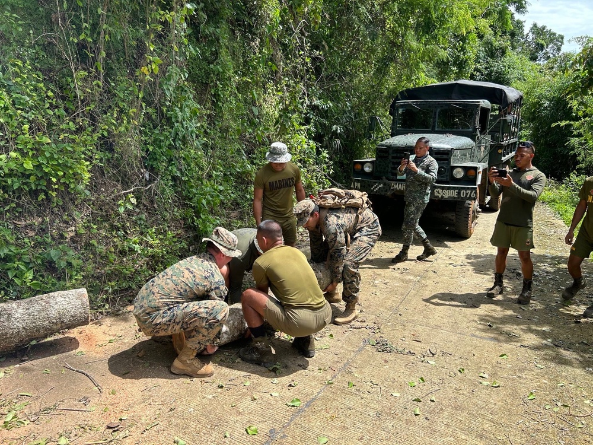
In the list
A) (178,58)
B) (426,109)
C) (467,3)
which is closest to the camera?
(178,58)

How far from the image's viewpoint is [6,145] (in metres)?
4.08

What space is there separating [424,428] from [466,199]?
14.9ft

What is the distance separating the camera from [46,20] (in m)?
4.59

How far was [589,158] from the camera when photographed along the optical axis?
12.2m

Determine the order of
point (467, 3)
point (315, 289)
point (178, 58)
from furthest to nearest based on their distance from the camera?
point (467, 3)
point (178, 58)
point (315, 289)

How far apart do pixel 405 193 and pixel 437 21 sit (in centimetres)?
633

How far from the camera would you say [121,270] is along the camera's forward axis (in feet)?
15.1

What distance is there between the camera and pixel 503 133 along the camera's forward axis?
7852 mm

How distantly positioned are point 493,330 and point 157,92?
4.62 meters

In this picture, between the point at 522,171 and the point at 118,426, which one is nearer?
the point at 118,426

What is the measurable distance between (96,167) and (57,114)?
0.70m

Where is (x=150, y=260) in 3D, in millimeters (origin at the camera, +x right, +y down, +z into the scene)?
(-1668, 430, 4938)

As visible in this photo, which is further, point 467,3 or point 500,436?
point 467,3

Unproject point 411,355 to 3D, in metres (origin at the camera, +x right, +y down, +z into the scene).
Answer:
(0.99, 1.15, 3.73)

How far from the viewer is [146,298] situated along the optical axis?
10.3 feet

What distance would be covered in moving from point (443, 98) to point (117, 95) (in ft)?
20.9

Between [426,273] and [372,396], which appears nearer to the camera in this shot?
[372,396]

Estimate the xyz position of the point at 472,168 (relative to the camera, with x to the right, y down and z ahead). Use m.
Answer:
(2.73, -0.83, 6.70)

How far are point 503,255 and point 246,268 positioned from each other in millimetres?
2896

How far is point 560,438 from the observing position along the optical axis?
2686 millimetres

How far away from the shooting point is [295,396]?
10.2 feet

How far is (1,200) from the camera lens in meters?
4.07
